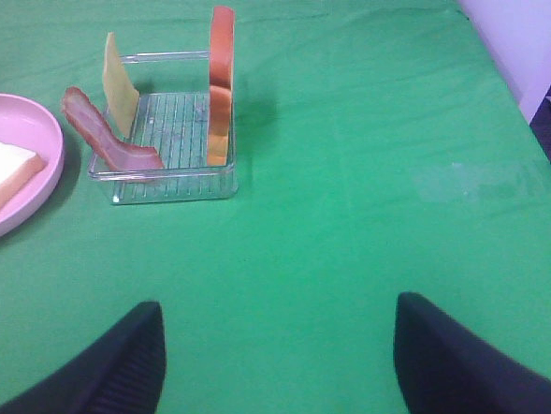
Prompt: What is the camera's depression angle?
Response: 51°

